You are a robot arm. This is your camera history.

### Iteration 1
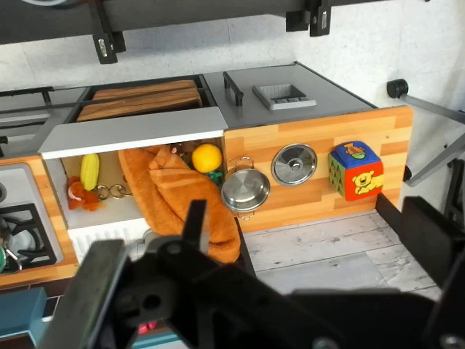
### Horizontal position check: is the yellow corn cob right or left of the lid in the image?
left

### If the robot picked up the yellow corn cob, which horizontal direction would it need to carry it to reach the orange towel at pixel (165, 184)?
right


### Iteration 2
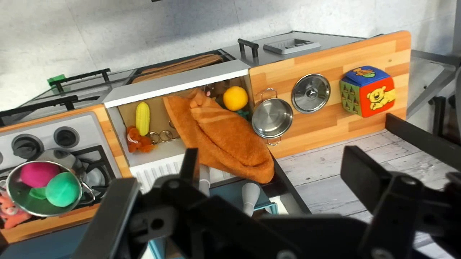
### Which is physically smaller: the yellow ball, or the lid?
the yellow ball

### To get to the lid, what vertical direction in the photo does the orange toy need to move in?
up

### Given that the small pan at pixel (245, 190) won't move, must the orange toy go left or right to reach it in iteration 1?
right

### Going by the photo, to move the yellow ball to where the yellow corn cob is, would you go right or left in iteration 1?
left

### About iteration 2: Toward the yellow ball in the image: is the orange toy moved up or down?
up

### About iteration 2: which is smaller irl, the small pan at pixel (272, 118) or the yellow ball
the yellow ball

